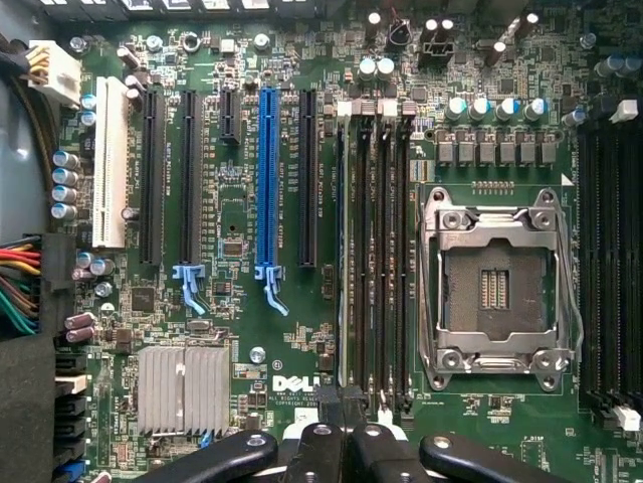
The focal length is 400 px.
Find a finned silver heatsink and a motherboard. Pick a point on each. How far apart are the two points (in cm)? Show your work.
Finned silver heatsink: pixel (184, 382), depth ≈ 19.7 cm
Motherboard: pixel (358, 198), depth ≈ 20.5 cm
Difference in the image plane ≈ 12.8 cm
Depth difference = 20.5 - 19.7 = 0.8 cm
Straight-line distance = √(difference in the image plane² + depth difference²) = √(12.8² + 0.8²) = 12.8 cm
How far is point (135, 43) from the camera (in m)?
0.213
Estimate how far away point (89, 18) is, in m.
0.212
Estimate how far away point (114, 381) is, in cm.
20.8
